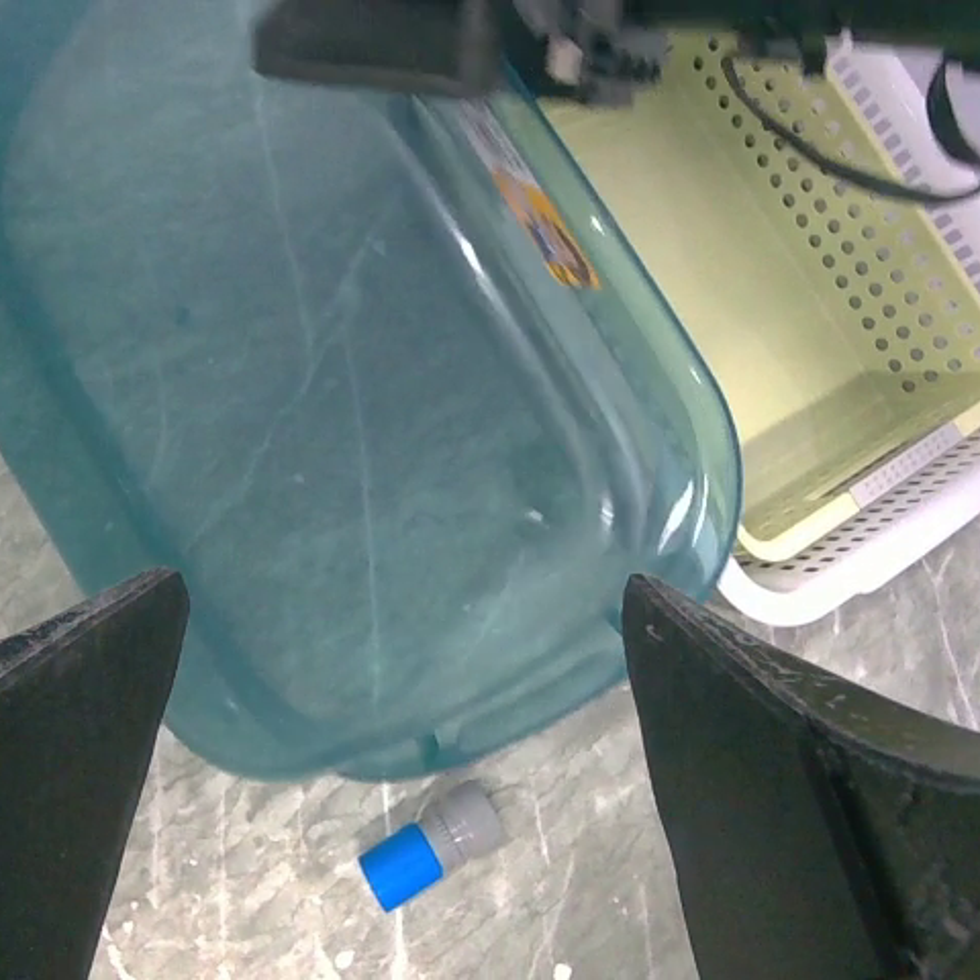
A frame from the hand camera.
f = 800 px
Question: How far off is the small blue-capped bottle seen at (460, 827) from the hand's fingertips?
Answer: Approximately 24.9 centimeters

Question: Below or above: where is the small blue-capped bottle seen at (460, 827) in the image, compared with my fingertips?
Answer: Below

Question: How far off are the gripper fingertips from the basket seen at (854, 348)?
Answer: Approximately 44.2 centimeters

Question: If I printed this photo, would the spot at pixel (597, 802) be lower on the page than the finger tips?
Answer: Yes

